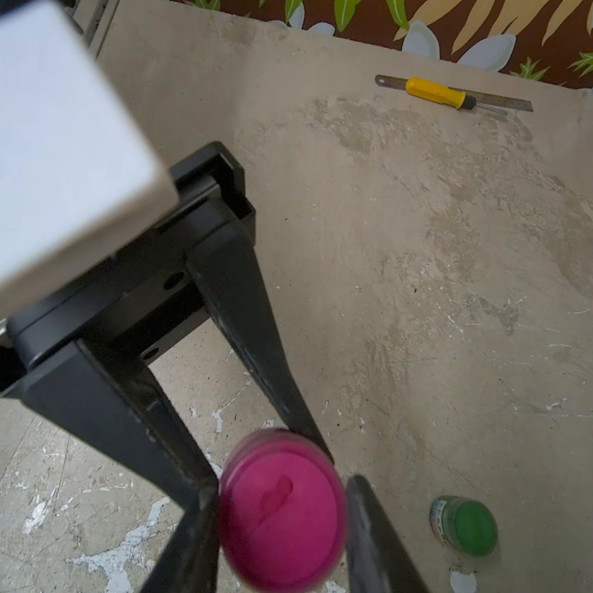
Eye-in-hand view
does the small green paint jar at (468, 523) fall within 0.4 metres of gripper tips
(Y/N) Y
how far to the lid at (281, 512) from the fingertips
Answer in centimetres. 0.6 centimetres
